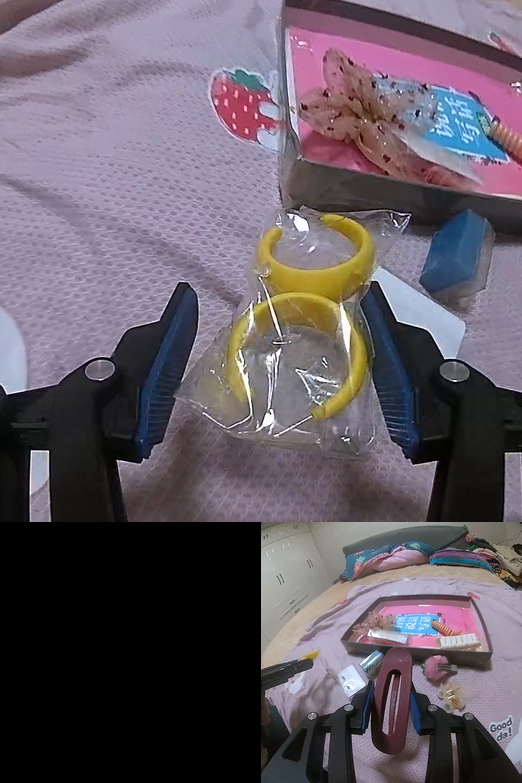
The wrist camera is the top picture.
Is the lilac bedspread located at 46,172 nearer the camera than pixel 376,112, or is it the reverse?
The lilac bedspread located at 46,172

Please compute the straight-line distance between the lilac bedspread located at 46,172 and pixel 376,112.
8.3 in

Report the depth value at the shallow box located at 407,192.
8.1 in

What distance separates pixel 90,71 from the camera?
9.8 in

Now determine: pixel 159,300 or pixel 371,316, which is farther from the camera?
Pixel 159,300

